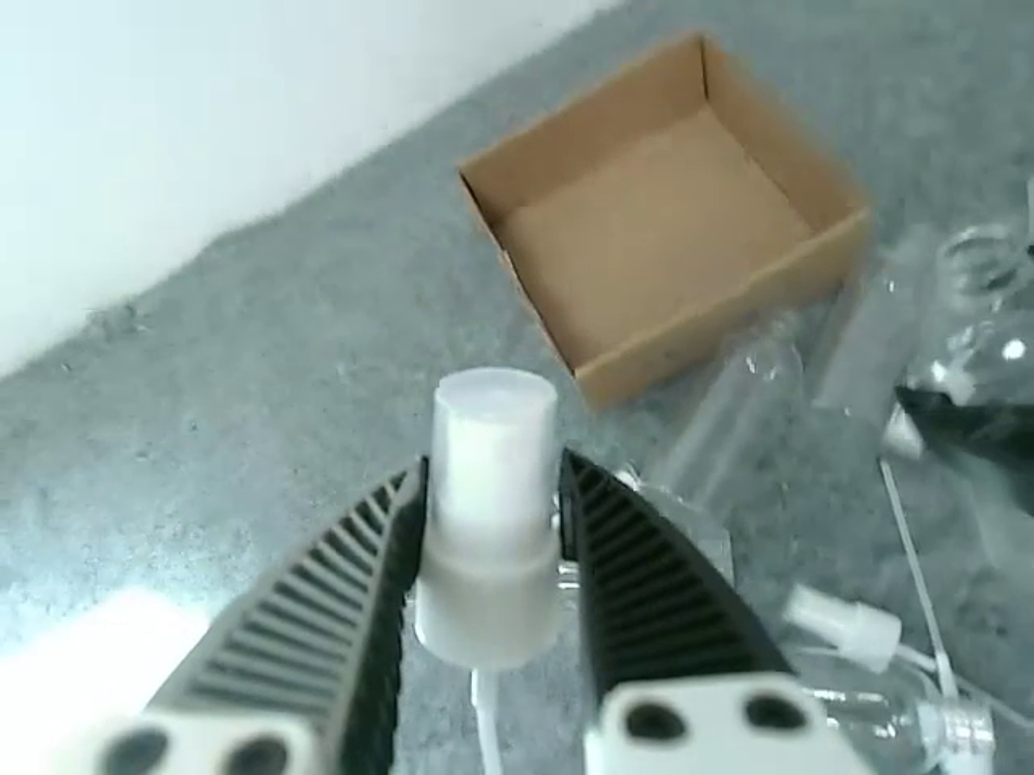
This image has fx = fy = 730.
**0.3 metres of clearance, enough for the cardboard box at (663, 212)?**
yes

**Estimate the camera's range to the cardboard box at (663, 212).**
approximately 44.0 centimetres

